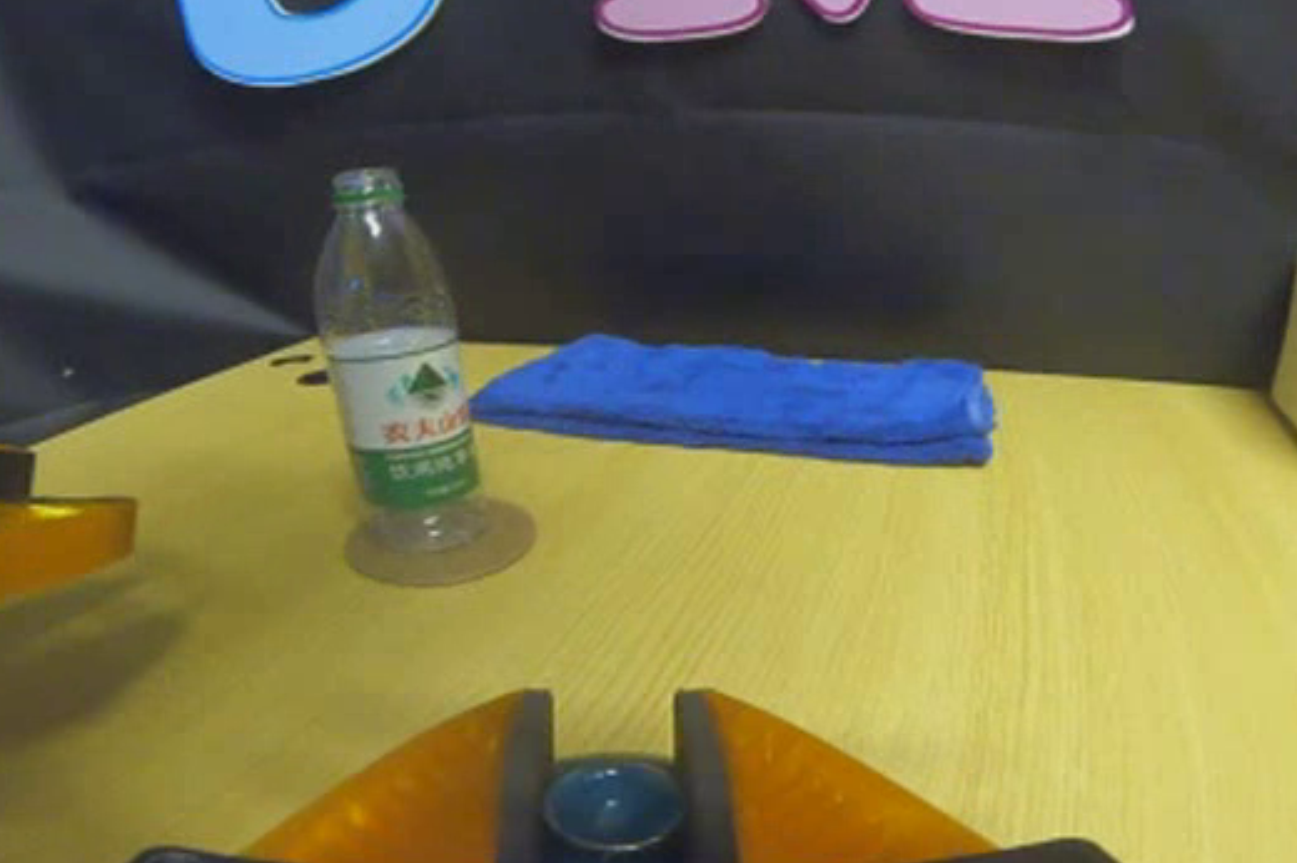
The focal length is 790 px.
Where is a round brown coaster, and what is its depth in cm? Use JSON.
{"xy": [455, 564], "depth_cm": 40.3}
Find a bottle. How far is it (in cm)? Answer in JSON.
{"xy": [387, 323], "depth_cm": 35.7}
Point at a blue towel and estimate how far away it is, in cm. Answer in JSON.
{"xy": [709, 397], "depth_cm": 55.9}
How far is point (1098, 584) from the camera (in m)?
0.331
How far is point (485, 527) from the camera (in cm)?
43.8
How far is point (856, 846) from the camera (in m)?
0.083
